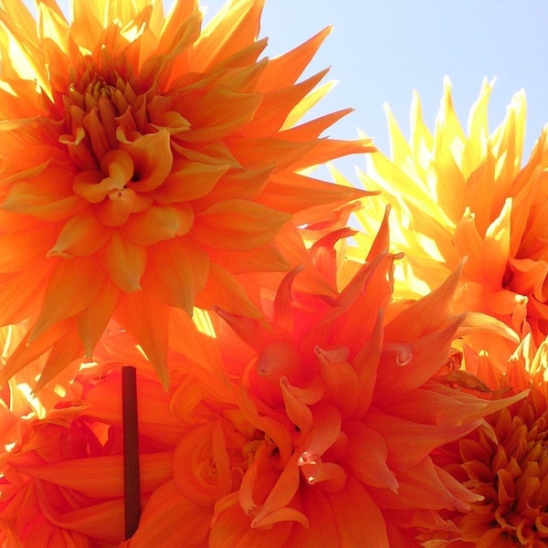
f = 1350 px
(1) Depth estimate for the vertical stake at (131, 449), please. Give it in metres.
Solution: 0.719
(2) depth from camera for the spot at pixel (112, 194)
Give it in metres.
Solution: 0.661
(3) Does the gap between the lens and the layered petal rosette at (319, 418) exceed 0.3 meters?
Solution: Yes
